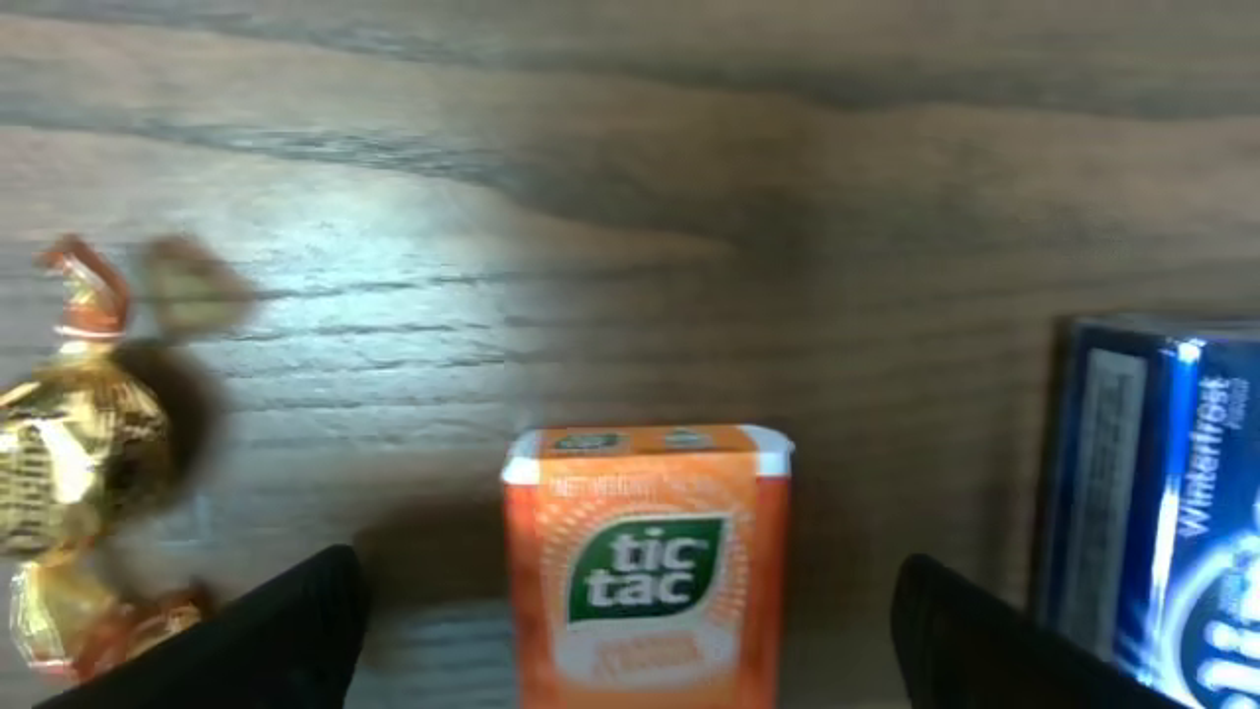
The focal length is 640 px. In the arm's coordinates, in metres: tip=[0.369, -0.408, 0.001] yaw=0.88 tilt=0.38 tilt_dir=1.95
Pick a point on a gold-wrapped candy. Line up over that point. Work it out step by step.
Gold-wrapped candy: pixel (73, 491)
Spot straight below the gripper: (618, 592)
Gap right in the image ≈ -0.072 m
Gap up in the image ≈ 0.020 m
Image right, in the arm's axes = (cos(yaw), sin(yaw)) = (cos(0.88), sin(0.88)) = (0.637, 0.771)
Image up, in the arm's axes = (-sin(yaw), cos(yaw)) = (-0.771, 0.637)
Move = gap right * image right + gap up * image up = -0.072 * (0.637, 0.771) + 0.020 * (-0.771, 0.637) = (-0.061, -0.043) m
New position = tip + move = (0.369, -0.408) + (-0.061, -0.043) = (0.308, -0.451) m
Distance to move = sqrt((-0.061)^2 + (-0.043)^2) = 0.075 m
Already lined up (within 0.02 m)? 0.075 >= 0.02, so no
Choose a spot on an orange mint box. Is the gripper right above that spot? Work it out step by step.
Orange mint box: pixel (650, 562)
Spot straight below the gripper: (618, 592)
Gap right in the image ≈ 0.003 m
Gap up in the image ≈ 0.010 m
Image right, in the arm's axes = (cos(yaw), sin(yaw)) = (cos(0.88), sin(0.88)) = (0.637, 0.771)
Image up, in the arm's axes = (-sin(yaw), cos(yaw)) = (-0.771, 0.637)
Move = gap right * image right + gap up * image up = 0.003 * (0.637, 0.771) + 0.010 * (-0.771, 0.637) = (-0.006, 0.009) m
New position = tip + move = (0.369, -0.408) + (-0.006, 0.009) = (0.363, -0.399) m
Distance to move = sqrt((-0.006)^2 + 0.009^2) = 0.011 m
Lined up (within 0.02 m)? 0.011 < 0.02, so yes
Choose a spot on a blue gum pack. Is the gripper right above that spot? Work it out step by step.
Blue gum pack: pixel (1162, 522)
Spot straight below the gripper: (618, 592)
Gap right in the image ≈ 0.070 m
Gap up in the image ≈ 0.016 m
Image right, in the arm's axes = (cos(yaw), sin(yaw)) = (cos(0.88), sin(0.88)) = (0.637, 0.771)
Image up, in the arm's axes = (-sin(yaw), cos(yaw)) = (-0.771, 0.637)
Move = gap right * image right + gap up * image up = 0.070 * (0.637, 0.771) + 0.016 * (-0.771, 0.637) = (0.032, 0.064) m
New position = tip + move = (0.369, -0.408) + (0.032, 0.064) = (0.401, -0.344) m
Distance to move = sqrt(0.032^2 + 0.064^2) = 0.072 m
Lined up (within 0.02 m)? 0.072 >= 0.02, so no
